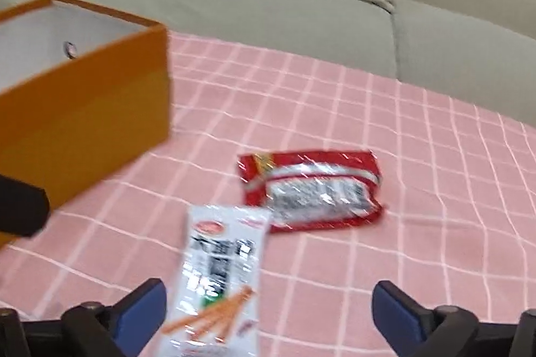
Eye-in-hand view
<question>How far away from the viewer does the white packet located at (208, 332) sit?</question>
<answer>221 mm</answer>
<question>From the image, estimate how long the red snack packet located at (310, 190) really is.</question>
<answer>113 mm</answer>
<question>Which of the two, the orange box located at (39, 117) or the pink checked cloth located at (503, 219), is further from the camera?</question>
<answer>the pink checked cloth</answer>
<question>Could you estimate how far the red snack packet located at (310, 190) is from the camera?</question>
<answer>308 mm</answer>
